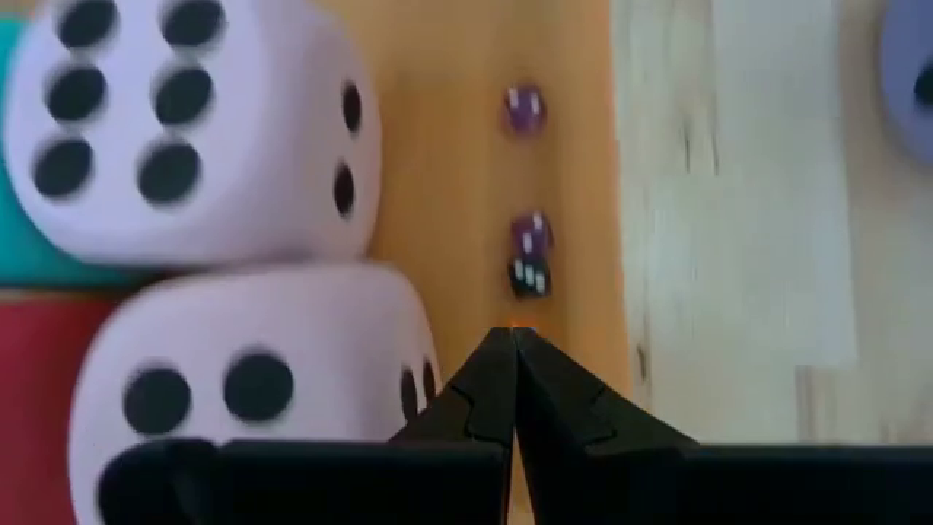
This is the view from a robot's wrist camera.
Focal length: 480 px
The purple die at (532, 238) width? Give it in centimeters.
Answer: 1.4
